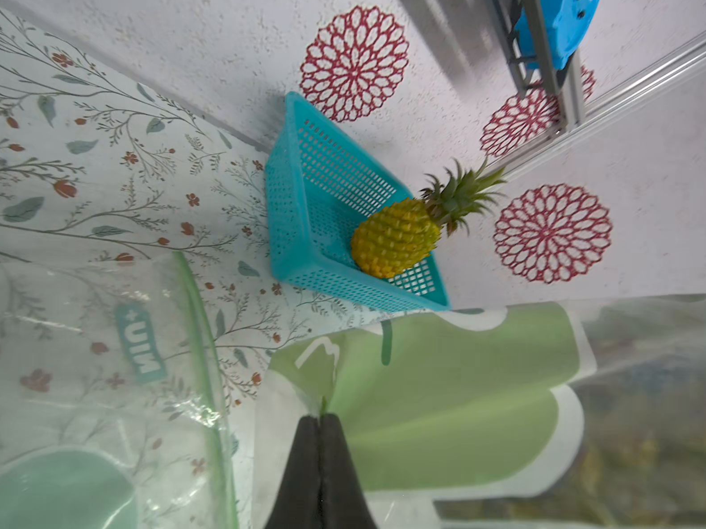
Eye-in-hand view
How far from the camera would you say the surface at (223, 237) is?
Roughly 34.0cm

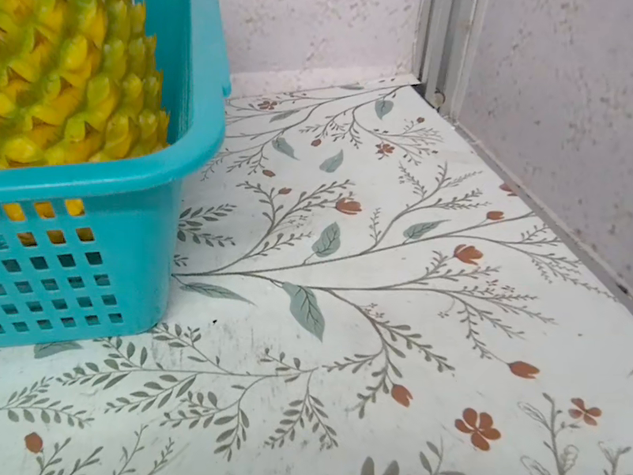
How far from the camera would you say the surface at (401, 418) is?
Roughly 22.5cm

